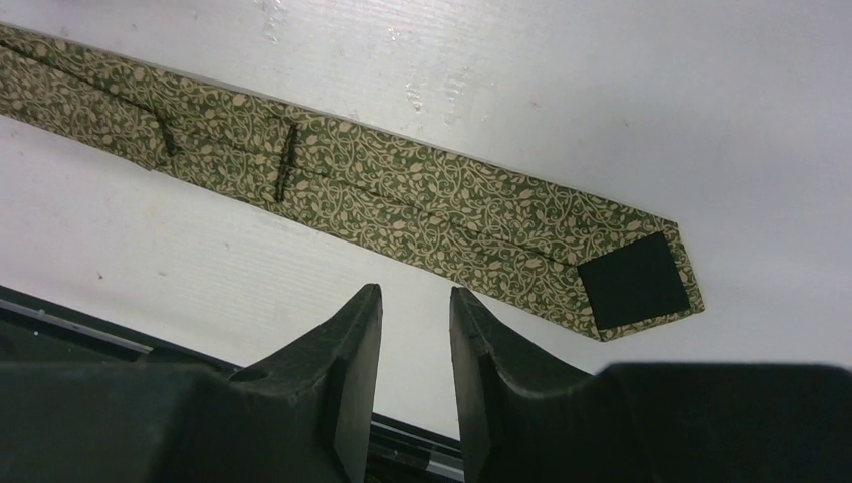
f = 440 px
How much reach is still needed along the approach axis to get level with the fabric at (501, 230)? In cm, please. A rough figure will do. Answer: Approx. 8cm.
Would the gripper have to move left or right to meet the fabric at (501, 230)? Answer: Right for the fabric at (501, 230).
